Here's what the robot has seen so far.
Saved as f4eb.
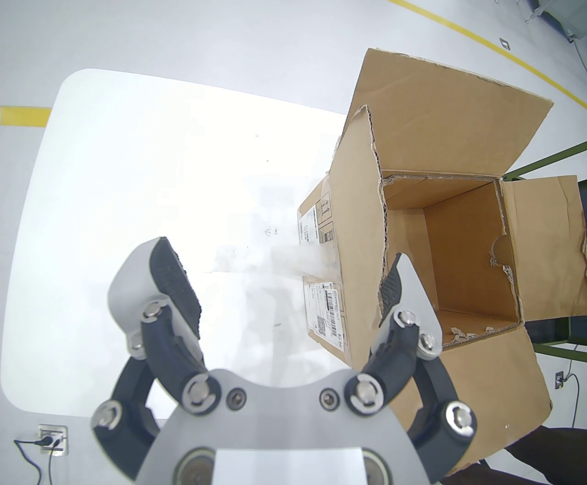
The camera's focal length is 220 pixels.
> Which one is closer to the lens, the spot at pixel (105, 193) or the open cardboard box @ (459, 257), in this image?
The spot at pixel (105, 193).
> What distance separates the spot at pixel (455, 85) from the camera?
Around 21.2cm.
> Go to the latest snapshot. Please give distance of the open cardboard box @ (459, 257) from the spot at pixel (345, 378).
Around 47.5cm.
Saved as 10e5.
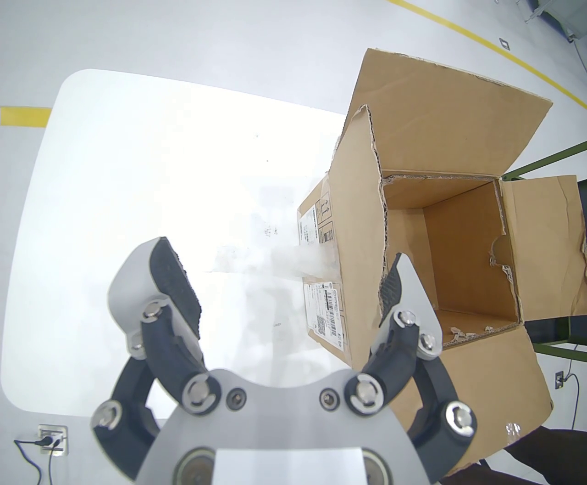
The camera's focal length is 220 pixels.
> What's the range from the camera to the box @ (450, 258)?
Around 43.3cm.
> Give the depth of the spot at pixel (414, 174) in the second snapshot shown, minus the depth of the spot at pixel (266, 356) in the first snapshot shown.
-6.9cm.
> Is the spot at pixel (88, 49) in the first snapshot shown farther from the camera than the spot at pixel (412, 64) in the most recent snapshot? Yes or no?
Yes.
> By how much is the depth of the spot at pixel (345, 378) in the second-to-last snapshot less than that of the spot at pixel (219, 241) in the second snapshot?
31.9cm.
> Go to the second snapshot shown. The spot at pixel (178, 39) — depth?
Around 42.2cm.
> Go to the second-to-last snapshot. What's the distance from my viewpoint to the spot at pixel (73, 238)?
Around 32.9cm.
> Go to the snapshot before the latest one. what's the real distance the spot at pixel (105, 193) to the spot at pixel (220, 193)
Around 18.5cm.
